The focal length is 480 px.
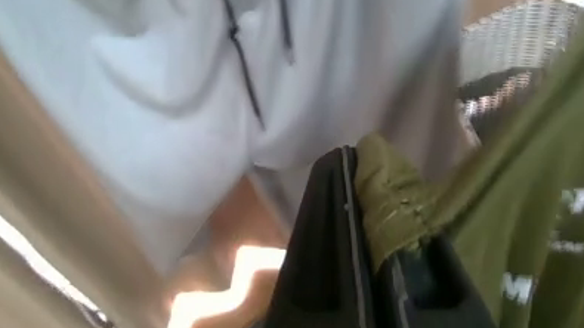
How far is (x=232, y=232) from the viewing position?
3.129ft

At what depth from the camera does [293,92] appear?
0.462 metres

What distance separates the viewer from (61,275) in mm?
729

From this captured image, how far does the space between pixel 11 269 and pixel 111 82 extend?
1.095 ft

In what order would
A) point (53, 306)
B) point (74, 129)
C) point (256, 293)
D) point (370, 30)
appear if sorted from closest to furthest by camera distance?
1. point (370, 30)
2. point (74, 129)
3. point (53, 306)
4. point (256, 293)

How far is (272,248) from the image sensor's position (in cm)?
108.6

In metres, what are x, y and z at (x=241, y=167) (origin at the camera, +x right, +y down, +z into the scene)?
(-0.056, 0.004, 0.545)

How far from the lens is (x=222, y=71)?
47.0cm

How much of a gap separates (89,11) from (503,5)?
3.028 ft

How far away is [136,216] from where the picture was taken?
605 millimetres

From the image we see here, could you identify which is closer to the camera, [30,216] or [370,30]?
[370,30]

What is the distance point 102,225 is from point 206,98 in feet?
1.087

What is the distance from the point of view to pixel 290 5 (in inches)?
15.64

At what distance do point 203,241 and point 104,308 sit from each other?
0.644ft

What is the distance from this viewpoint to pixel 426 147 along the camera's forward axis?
19.80 inches

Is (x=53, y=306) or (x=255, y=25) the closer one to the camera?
(x=255, y=25)

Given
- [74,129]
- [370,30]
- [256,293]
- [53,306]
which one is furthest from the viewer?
[256,293]

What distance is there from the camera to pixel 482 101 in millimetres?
996

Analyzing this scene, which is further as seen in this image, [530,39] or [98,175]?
[530,39]

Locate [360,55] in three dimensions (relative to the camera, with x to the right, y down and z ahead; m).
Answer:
(0.062, -0.099, 0.441)

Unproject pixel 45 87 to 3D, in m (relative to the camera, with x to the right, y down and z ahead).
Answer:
(-0.251, -0.078, 0.511)

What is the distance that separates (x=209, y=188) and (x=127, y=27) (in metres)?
0.192

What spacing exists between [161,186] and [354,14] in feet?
0.994
